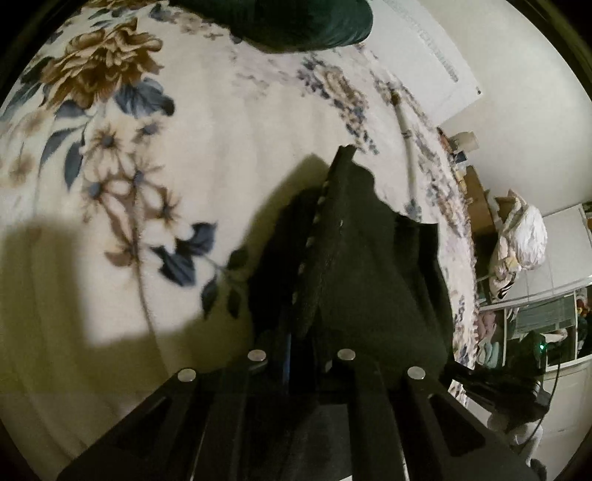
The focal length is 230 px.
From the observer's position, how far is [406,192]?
356 millimetres

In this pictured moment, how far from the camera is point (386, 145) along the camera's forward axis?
0.363m

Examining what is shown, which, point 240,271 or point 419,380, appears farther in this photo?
point 240,271

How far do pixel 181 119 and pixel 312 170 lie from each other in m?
0.132

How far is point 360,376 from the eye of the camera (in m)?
0.066

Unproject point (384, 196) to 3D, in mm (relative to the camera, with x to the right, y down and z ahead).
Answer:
(119, -78, 298)

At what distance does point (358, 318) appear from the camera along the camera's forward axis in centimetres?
17.9

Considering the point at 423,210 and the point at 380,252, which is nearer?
the point at 380,252

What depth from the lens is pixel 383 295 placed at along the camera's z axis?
7.92 inches

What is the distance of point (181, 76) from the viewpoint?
5.55 inches

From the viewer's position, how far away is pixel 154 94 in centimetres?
12.3

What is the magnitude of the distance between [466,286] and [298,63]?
0.653m

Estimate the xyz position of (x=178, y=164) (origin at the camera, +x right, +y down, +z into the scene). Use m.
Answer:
(-0.085, -0.060, 0.132)

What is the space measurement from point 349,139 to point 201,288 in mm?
265

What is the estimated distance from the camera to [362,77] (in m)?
0.437

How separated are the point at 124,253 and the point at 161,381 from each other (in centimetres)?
7.6

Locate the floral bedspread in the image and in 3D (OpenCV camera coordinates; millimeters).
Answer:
(184, 147), at (-84, -76, 137)

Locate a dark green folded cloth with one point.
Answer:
[306,18]

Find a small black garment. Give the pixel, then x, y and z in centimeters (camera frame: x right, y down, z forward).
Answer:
(355, 259), at (4.9, 0.7, 20.3)
